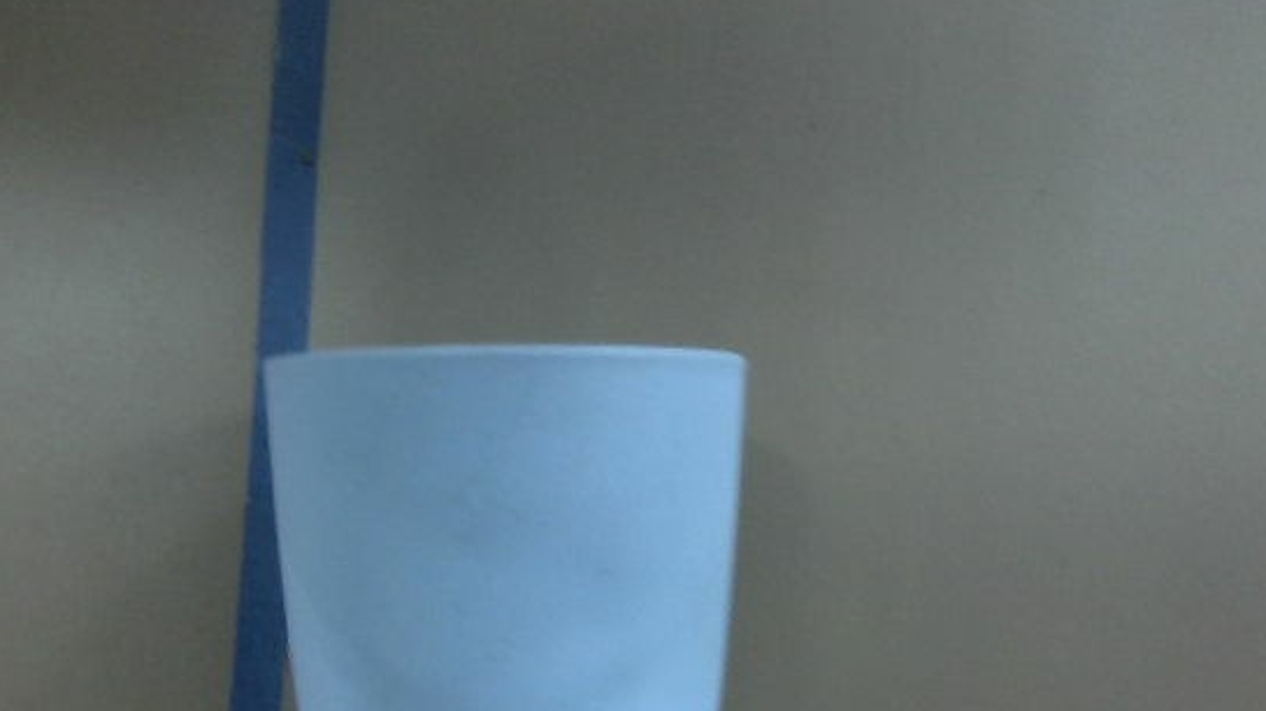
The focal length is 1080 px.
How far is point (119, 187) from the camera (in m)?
0.212
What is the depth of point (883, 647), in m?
0.230
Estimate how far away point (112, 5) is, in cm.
21.2
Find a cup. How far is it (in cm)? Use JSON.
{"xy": [507, 519], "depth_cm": 14.6}
